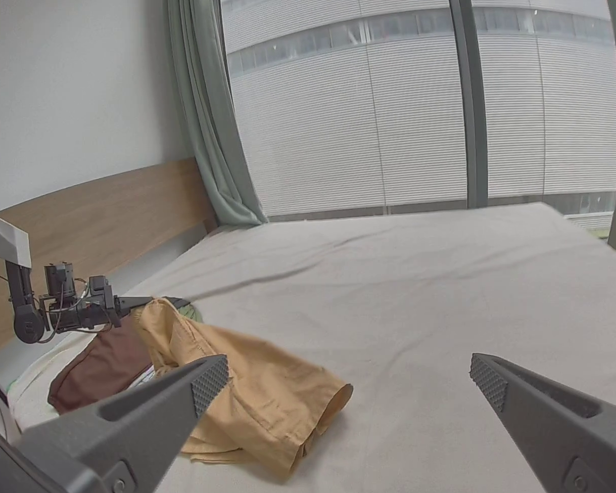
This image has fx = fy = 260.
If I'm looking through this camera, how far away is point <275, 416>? 379 millimetres
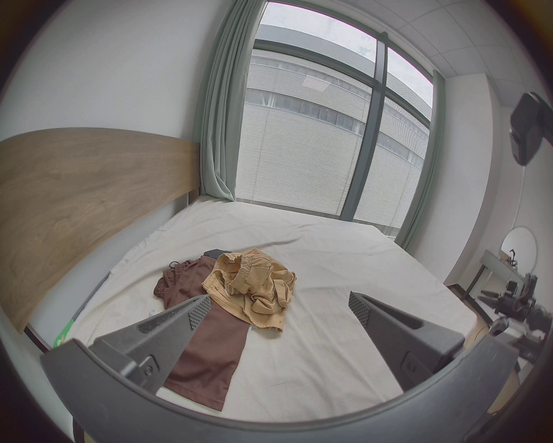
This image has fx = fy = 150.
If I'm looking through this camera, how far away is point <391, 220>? 1684 millimetres
